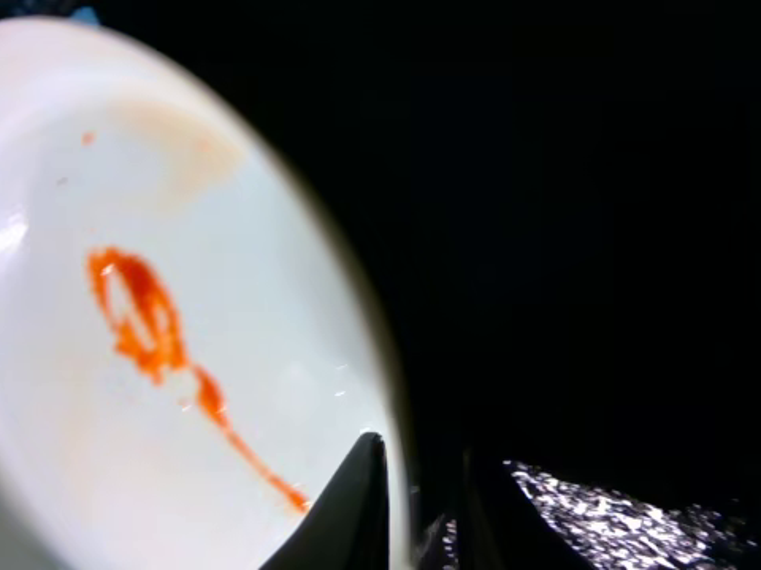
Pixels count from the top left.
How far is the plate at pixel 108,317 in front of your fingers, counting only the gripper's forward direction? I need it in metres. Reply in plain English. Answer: Along the gripper's pointing direction, the plate at pixel 108,317 lies ahead of the fingertips by 0.049 m.
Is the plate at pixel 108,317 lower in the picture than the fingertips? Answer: No.
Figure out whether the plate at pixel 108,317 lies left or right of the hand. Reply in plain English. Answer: In this image, the plate at pixel 108,317 sits on the gripper's left.
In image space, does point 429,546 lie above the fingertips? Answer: No.
